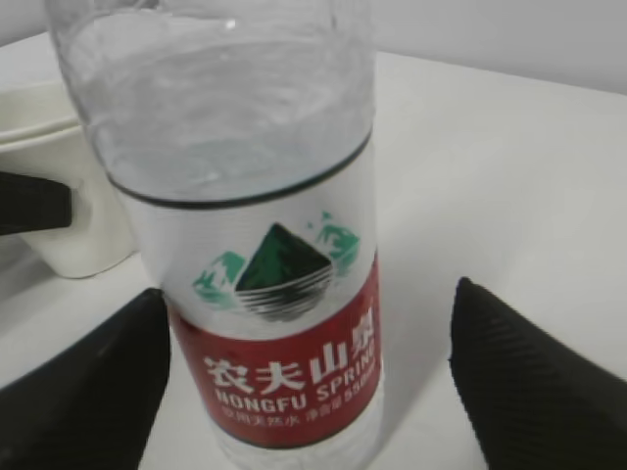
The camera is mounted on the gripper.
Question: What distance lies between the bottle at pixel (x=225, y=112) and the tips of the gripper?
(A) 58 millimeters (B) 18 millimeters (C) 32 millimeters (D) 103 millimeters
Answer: A

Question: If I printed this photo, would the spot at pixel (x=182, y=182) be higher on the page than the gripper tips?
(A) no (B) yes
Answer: B

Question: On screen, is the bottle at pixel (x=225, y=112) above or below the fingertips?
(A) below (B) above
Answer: B

